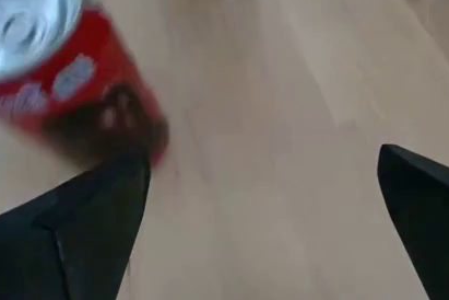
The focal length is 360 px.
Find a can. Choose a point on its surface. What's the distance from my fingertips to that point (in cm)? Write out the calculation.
Where the fingertips would meet: pixel (266, 165), depth ≈ 10.9 cm
Can: pixel (38, 57), depth ≈ 12.7 cm
Forward = object depth − fingertip depth = 12.7 − 10.9 = 1.8 cm
Right of the fingertips ≈ -8.0 cm
Down from the fingertips ≈ -3.5 cm
Straight-line distance = √(forward² + right² + down²) = √(1.8² + (-8.0)² + (-3.5)²) = 8.9 cm
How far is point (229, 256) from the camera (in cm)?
20.2
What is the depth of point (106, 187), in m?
0.076
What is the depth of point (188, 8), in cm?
29.6
